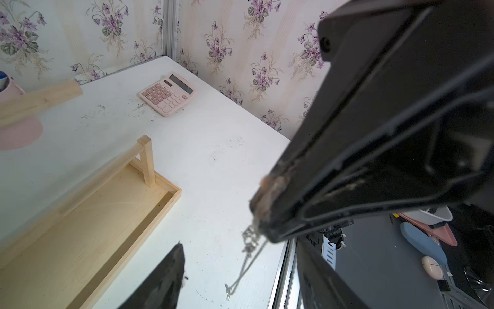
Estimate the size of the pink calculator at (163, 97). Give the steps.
True span ≈ 14.9 cm
Edges: (151, 106), (187, 81)
Span in the image = √((187 - 151)² + (106 - 81)²) = 44 px
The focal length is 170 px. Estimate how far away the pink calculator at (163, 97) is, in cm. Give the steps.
Distance = focal length × true span / span in the image = 170 × 14.9 / 44 = 57.6 cm
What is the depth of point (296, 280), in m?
0.404
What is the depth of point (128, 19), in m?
0.559
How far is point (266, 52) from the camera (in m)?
0.616
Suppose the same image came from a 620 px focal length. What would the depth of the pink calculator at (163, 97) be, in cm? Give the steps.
Distance = focal length × true span / span in the image = 620 × 14.9 / 44 = 210.0 cm
